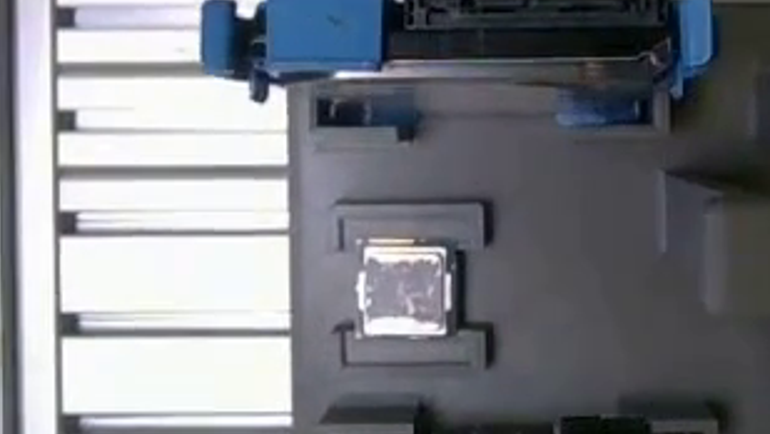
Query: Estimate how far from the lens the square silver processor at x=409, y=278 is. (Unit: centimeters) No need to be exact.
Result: Somewhere near 36 centimeters.
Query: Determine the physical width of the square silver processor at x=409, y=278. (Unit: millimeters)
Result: About 35 millimeters across.
